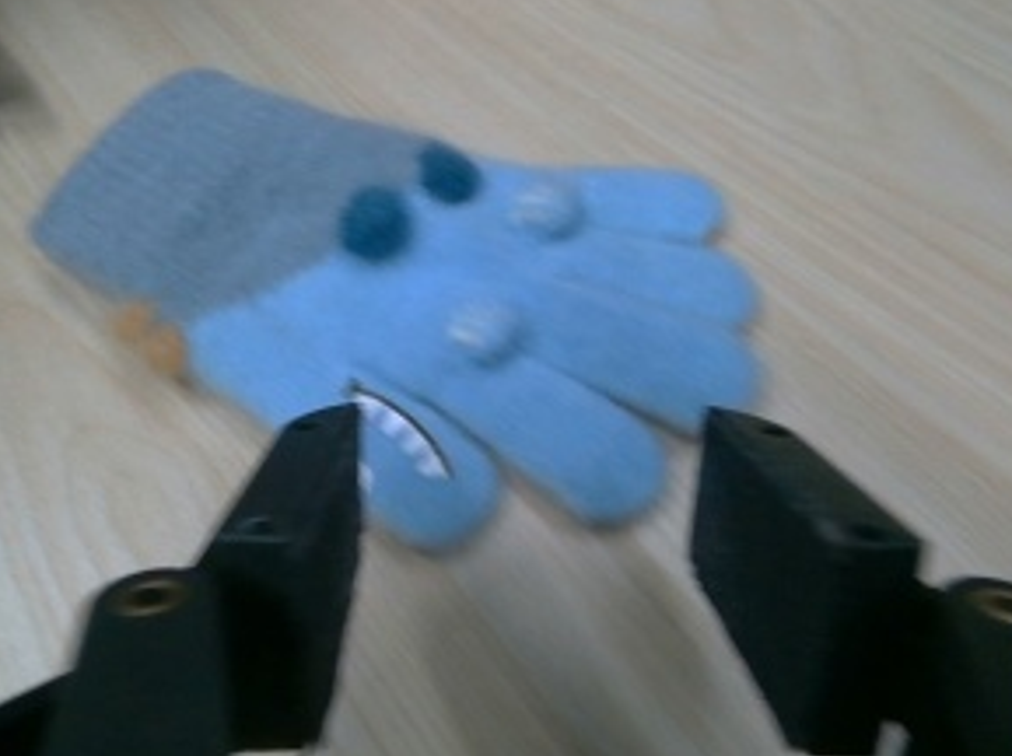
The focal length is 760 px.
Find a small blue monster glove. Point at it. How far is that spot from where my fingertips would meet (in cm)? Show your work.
Where the fingertips would meet: at (514, 449), depth: about 11.2 cm
Small blue monster glove: at (498, 299), depth: about 13.7 cm
Ahead = object depth - fingertip depth = 13.7 - 11.2 = 2.5 cm
Right of the fingertips: about -0.1 cm
Down from the fingertips: about -2.6 cm
Straight-line distance = sqrt(ahead^2 + right^2 + down^2) = sqrt(2.5^2 + (-0.1)^2 + (-2.6)^2) = 3.6 cm
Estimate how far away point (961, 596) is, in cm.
6.6
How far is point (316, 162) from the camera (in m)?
0.149
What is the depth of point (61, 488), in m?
0.137
